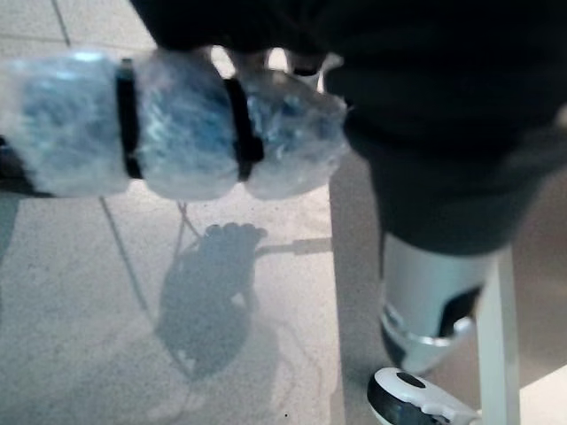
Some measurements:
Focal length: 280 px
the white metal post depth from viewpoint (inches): 12.1
